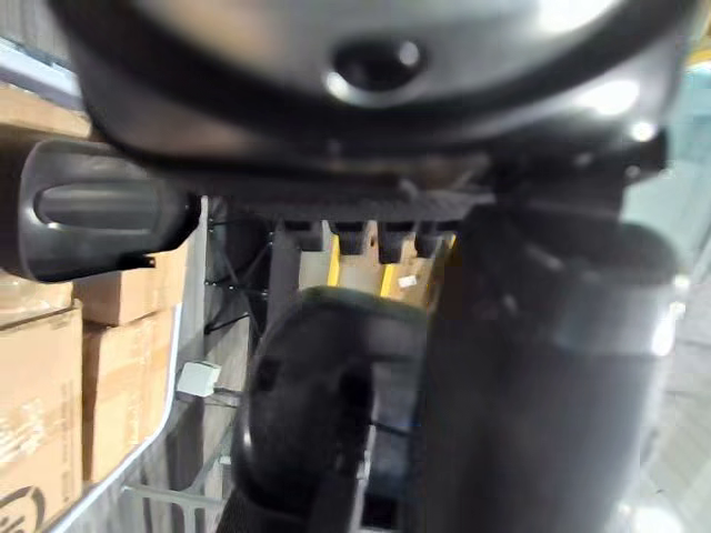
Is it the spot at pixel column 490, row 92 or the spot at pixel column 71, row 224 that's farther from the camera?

The spot at pixel column 71, row 224

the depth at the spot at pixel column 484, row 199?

2.4 inches

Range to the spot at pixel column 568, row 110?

1.8 inches

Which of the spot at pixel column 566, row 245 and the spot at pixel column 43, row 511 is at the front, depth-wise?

The spot at pixel column 566, row 245

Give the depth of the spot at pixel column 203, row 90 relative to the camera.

1.8 inches

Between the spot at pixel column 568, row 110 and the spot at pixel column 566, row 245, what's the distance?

0.7 inches

